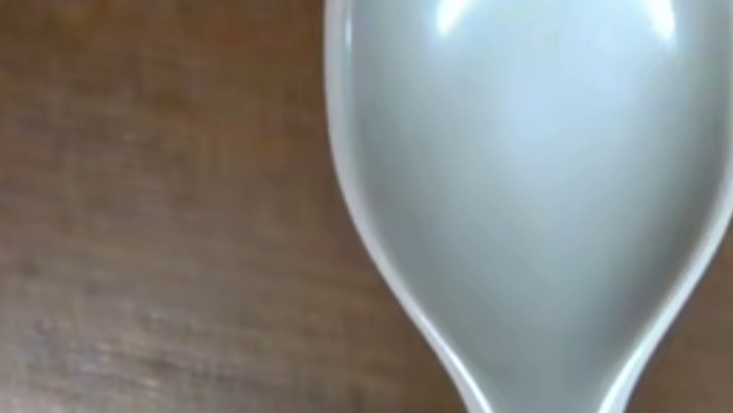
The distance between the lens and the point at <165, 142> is 0.089 meters.
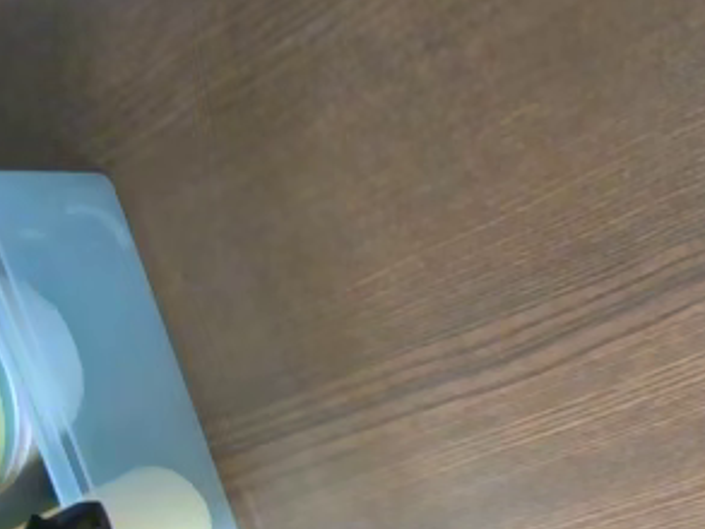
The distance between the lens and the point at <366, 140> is 0.348 meters.
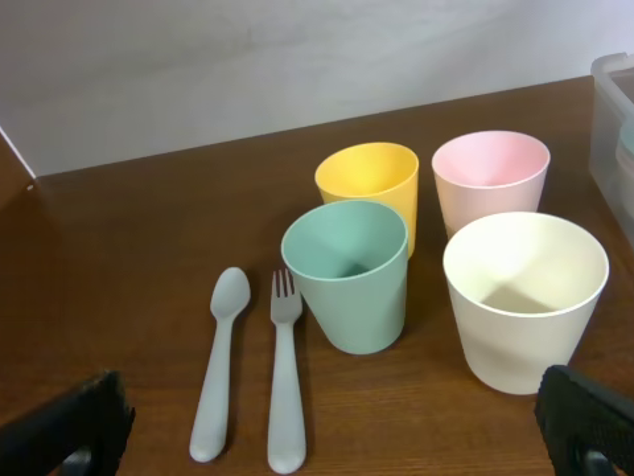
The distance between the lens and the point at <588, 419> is 0.075 meters.
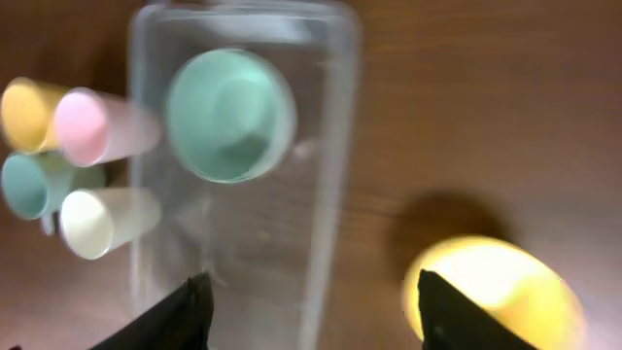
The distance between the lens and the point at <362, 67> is 0.311 meters.
